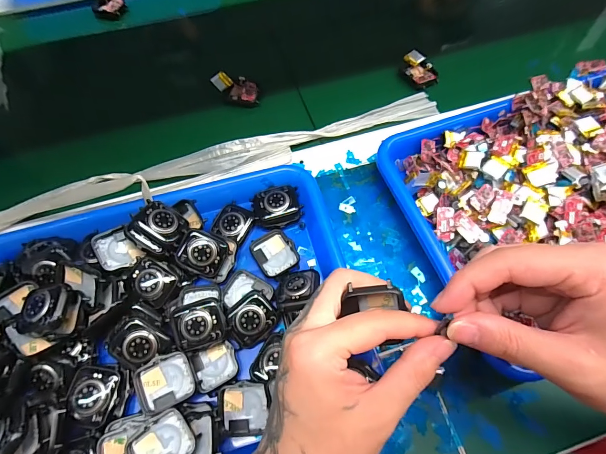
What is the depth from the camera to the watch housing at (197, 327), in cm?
28.2
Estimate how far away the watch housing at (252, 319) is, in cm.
29.4
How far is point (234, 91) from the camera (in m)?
0.41
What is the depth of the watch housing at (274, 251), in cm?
32.9
